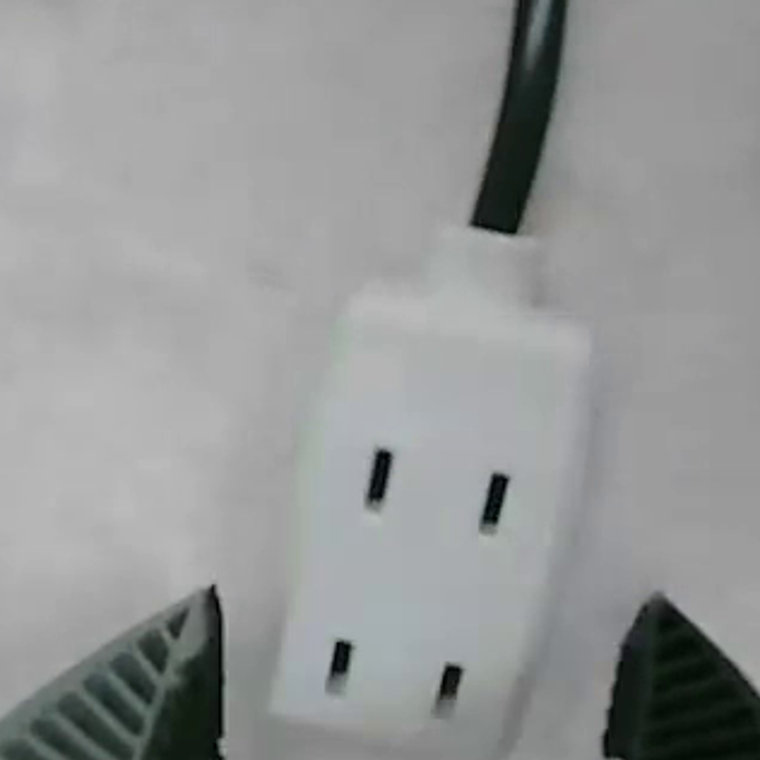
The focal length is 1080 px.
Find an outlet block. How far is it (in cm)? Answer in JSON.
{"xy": [455, 458], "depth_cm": 11.4}
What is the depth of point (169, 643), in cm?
11.5
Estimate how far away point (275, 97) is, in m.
0.124
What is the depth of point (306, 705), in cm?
12.2
